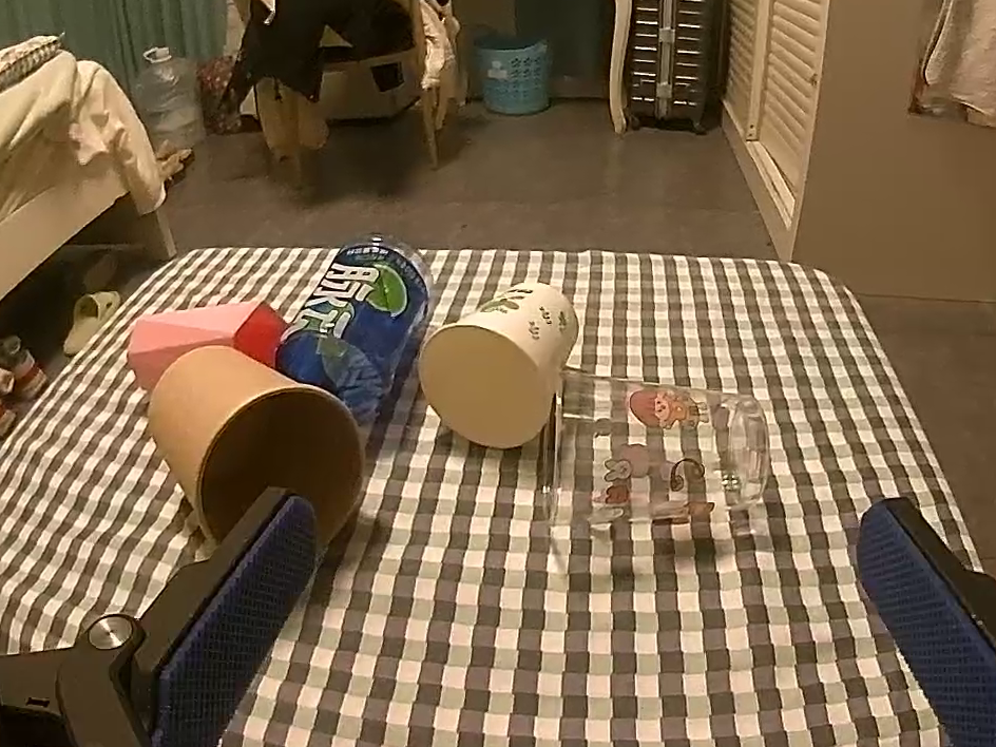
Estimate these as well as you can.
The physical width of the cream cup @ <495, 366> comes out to 8.9cm.
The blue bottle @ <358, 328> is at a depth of 32.3cm.
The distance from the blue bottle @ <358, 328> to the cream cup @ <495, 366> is 7.7cm.
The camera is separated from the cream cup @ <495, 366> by 31.3cm.
